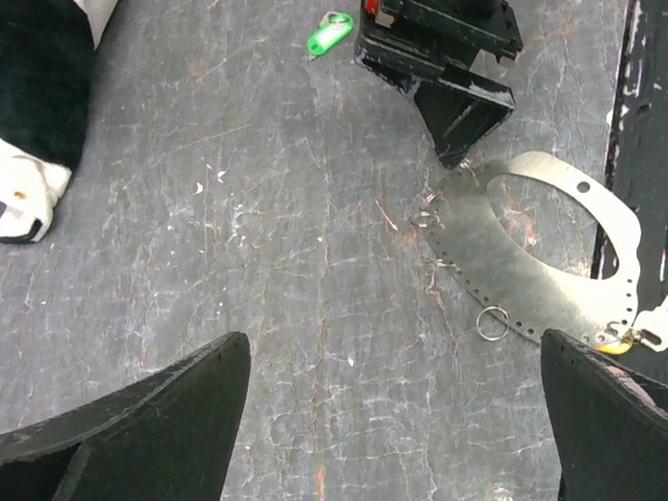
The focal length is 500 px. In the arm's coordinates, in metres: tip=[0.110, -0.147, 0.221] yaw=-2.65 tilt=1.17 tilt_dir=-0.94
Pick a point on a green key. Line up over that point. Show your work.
Green key: at (338, 27)
Where the gripper would land: (494, 382)
Error right in the picture ≈ -0.123 m
Error up in the picture ≈ 0.323 m
Picture right, in the arm's axes = (cos(yaw), sin(yaw)) = (cos(-2.65), sin(-2.65)) = (-0.882, -0.472)
Picture up, in the arm's axes = (-sin(yaw), cos(yaw)) = (0.472, -0.882)
Move = error right * picture right + error up * picture up = -0.123 * (-0.882, -0.472) + 0.323 * (0.472, -0.882) = (0.261, -0.227) m
Target = tip + move = (0.110, -0.147) + (0.261, -0.227) = (0.371, -0.374) m
Length of the move = sqrt(0.261^2 + (-0.227)^2) = 0.346 m
Already lined up (within 0.02 m)? 0.346 >= 0.02, so no
